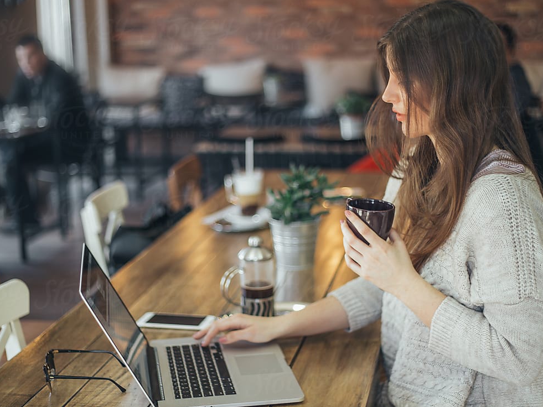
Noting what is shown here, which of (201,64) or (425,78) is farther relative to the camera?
(201,64)

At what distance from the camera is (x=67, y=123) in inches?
190

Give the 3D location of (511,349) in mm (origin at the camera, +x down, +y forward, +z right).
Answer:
(229, 1078, 374)

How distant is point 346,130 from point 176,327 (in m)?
2.90

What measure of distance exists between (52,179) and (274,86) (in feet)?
7.73

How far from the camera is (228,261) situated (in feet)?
6.39

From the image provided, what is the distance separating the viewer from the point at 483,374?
1.21 meters

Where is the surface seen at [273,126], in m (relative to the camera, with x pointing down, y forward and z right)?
(-0.72, 6.41, 0.02)

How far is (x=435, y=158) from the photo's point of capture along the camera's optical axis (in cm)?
133

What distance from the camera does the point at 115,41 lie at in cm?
738

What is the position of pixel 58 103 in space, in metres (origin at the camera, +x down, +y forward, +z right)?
(-0.72, 4.93, -1.54)

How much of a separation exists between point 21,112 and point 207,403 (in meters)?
3.98

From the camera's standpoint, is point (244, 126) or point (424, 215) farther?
point (244, 126)

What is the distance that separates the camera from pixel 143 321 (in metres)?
1.48

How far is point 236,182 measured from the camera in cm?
233

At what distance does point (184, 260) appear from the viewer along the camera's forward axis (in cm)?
195

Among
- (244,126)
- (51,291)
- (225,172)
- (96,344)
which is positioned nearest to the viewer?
(96,344)

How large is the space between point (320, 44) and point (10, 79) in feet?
9.95

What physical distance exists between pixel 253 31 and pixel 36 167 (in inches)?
126

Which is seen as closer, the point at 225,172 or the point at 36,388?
the point at 36,388

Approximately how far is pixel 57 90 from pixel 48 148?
19.3 inches

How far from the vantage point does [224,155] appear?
4.24 meters

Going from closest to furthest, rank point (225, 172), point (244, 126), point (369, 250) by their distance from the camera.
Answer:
point (369, 250), point (225, 172), point (244, 126)
